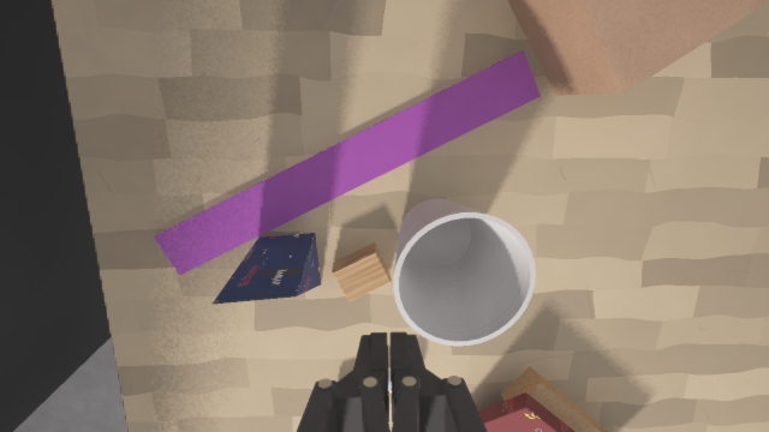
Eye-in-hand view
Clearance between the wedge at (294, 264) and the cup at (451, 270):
4.9 cm
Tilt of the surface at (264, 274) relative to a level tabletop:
90 degrees
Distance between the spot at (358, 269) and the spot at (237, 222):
9.2 cm
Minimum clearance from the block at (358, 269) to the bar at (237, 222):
4.3 cm
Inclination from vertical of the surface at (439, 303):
8 degrees
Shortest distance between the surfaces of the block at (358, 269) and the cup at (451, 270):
1.3 cm
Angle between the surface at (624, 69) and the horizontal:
0 degrees
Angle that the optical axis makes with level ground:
75 degrees
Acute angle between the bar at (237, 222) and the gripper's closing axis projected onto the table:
25 degrees
